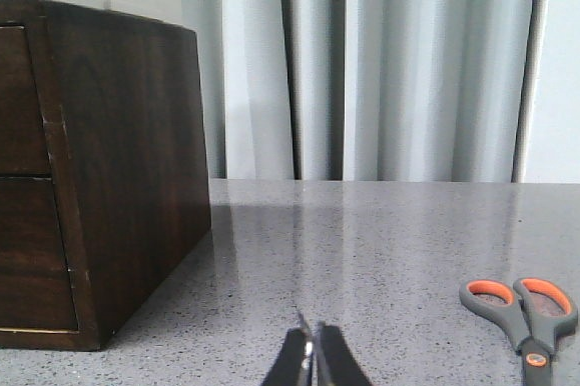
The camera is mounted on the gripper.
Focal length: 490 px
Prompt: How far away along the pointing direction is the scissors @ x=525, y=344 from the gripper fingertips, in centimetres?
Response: 16.3 cm.

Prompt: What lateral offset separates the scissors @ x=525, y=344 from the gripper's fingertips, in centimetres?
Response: Right 13.4 cm.

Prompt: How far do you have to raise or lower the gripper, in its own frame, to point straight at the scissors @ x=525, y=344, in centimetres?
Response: Down 10.5 cm.

